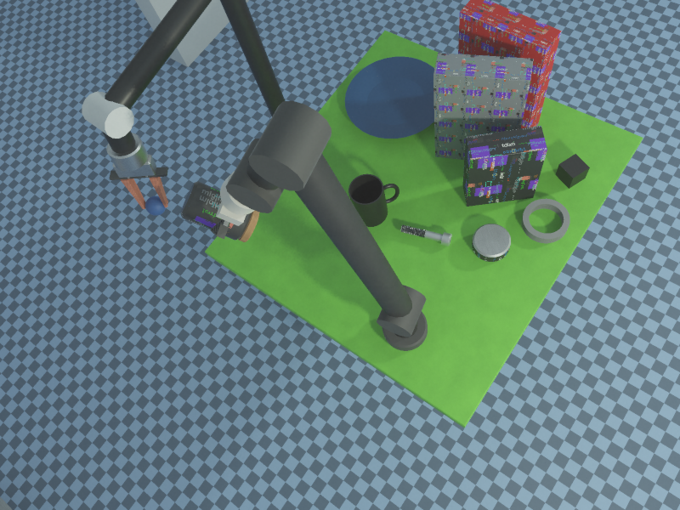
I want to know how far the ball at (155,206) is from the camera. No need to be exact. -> 1.1 metres
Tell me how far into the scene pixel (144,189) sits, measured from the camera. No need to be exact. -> 2.5 metres
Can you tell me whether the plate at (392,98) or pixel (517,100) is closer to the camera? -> pixel (517,100)
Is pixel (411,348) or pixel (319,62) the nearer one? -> pixel (411,348)
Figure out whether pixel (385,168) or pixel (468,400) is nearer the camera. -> pixel (468,400)
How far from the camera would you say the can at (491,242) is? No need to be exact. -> 1.3 metres
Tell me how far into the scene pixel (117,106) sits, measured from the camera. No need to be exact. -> 0.9 metres
